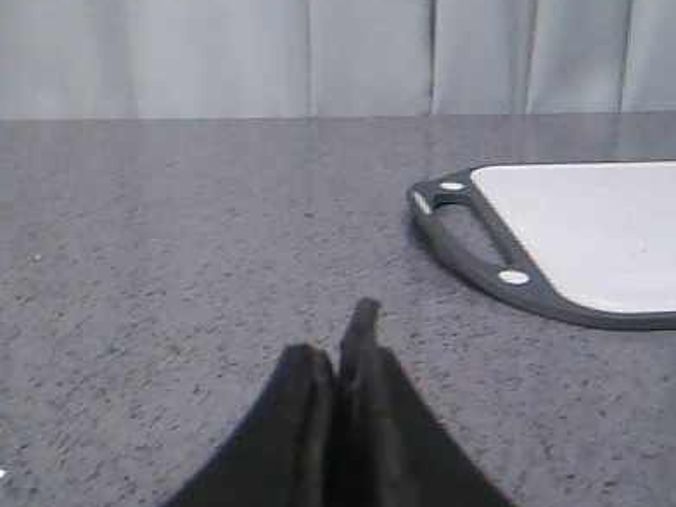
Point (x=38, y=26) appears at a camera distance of 0.733 m.
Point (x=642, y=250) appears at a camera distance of 0.482 m.
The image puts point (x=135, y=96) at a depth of 0.768 m.
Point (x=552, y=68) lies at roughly 0.798 m from the camera.
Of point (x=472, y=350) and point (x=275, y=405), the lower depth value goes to point (x=275, y=405).
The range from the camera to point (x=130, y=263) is 0.476 m.
